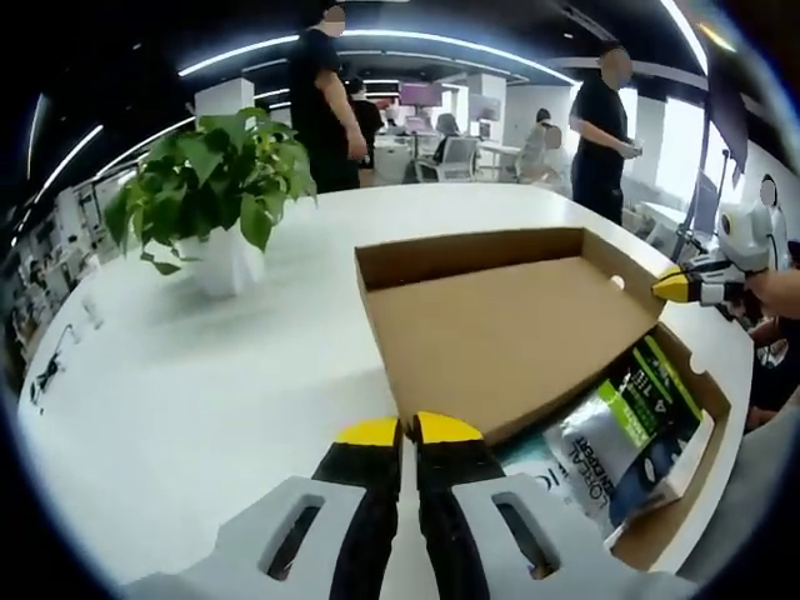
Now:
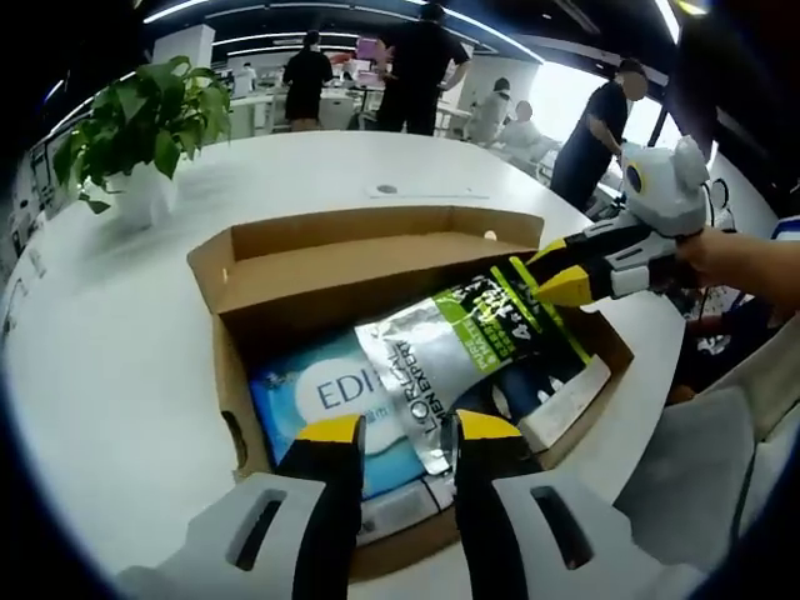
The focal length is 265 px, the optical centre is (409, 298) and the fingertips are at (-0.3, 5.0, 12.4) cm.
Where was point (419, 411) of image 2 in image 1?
[596, 492]
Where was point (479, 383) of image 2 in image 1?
[636, 458]
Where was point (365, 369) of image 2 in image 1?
[552, 467]
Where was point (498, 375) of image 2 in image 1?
[648, 448]
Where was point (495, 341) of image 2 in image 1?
[645, 420]
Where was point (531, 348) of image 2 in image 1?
[667, 419]
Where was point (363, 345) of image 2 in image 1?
[549, 444]
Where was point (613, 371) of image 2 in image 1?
[716, 421]
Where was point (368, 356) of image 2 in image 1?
[553, 454]
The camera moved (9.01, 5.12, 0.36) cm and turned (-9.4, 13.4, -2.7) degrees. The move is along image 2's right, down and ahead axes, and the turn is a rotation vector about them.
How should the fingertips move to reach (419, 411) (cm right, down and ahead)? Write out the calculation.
Same point in image 1: (596, 492)
Lens distortion: too large to triangulate
Depth by eye ≈ 16.0 cm
Right of the camera ≈ 0.7 cm
Down from the camera ≈ 7.3 cm
Offset = (right, down, depth) - fingertips = (0.7, 7.3, 16.0) - (-0.3, 5.0, 12.4) = (1.0, 2.3, 3.6) cm
Between the fingers? no
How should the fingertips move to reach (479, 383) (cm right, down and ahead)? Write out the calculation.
Same point in image 1: (636, 458)
Lens distortion: too large to triangulate
Depth by eye ≈ 16.9 cm
Right of the camera ≈ 4.8 cm
Down from the camera ≈ 5.8 cm
Offset = (right, down, depth) - fingertips = (4.8, 5.8, 16.9) - (-0.3, 5.0, 12.4) = (5.1, 0.8, 4.5) cm
Between the fingers? no
